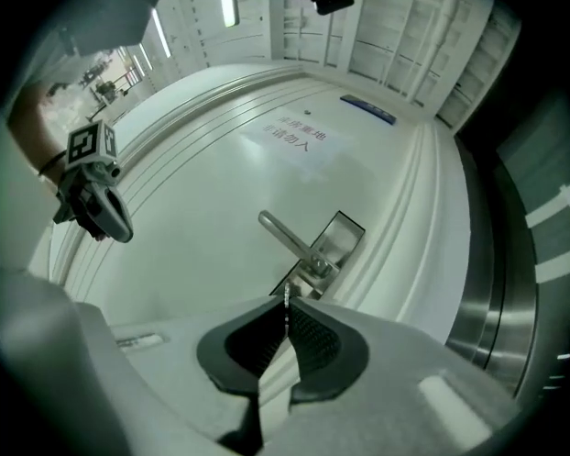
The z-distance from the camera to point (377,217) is 0.271 m.
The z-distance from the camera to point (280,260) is 0.251 m.
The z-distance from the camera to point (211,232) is 0.271 m.
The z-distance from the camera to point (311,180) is 0.308 m.
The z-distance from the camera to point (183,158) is 0.353 m.
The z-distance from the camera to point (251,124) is 0.396 m.
